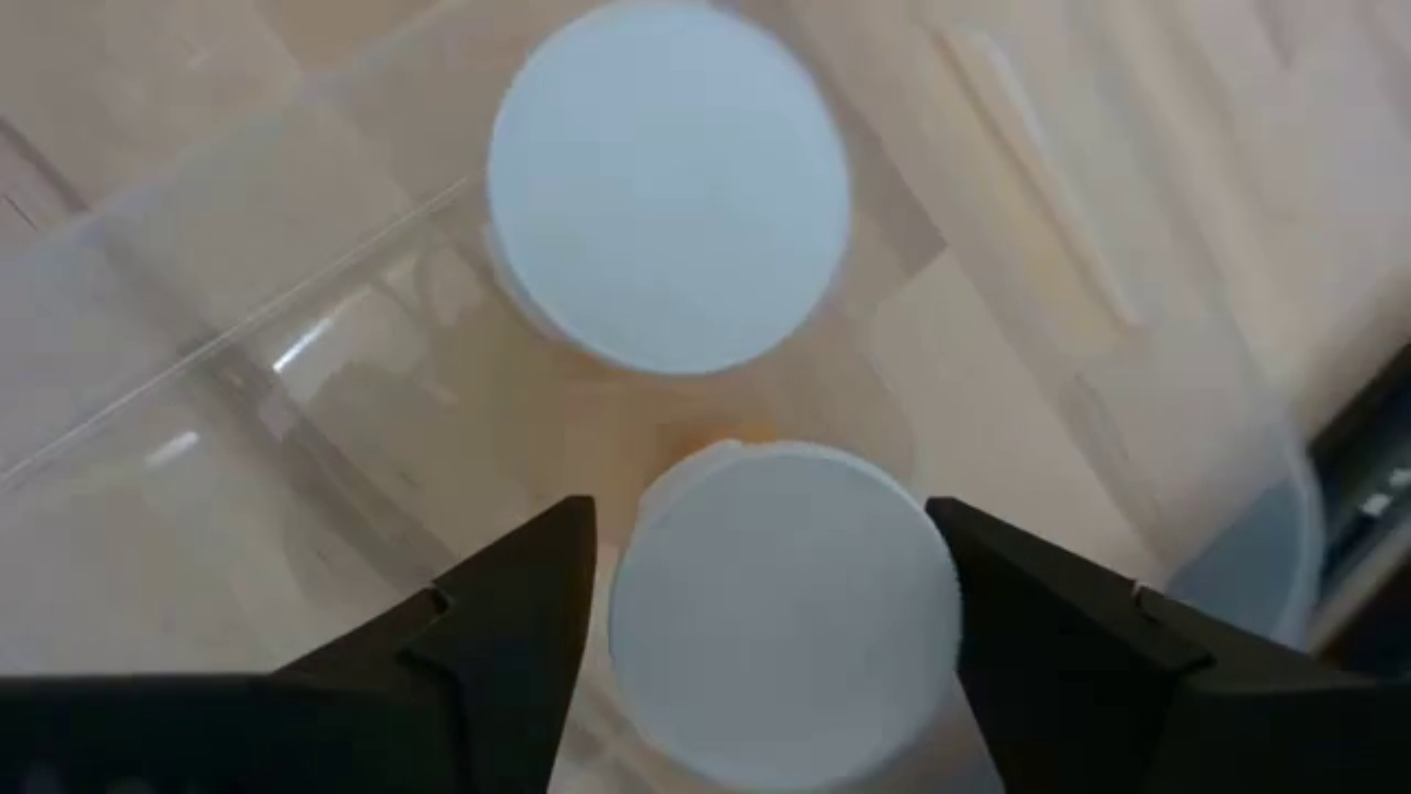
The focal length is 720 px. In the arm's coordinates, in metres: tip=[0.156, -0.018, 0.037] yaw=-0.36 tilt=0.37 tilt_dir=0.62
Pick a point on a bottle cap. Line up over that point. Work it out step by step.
Bottle cap: pixel (783, 607)
Where the gripper would land: (769, 521)
Offset right in the image ≈ -0.005 m
Offset up in the image ≈ -0.005 m
Image right, in the arm's axes = (cos(yaw), sin(yaw)) = (cos(-0.36), sin(-0.36)) = (0.936, -0.352)
Image up, in the arm's axes = (-sin(yaw), cos(yaw)) = (0.352, 0.936)
Move = offset right × image right + offset up × image up = -0.005 × (0.936, -0.352) + (-0.005) × (0.352, 0.936) = (-0.006, -0.003) m
Target = tip + move = (0.156, -0.018) + (-0.006, -0.003) = (0.150, -0.021) m
Distance to move = √((-0.006)² + (-0.003)²) = 0.007 m
Lined up before moving (within 0.02 m)? 0.007 < 0.02, so yes
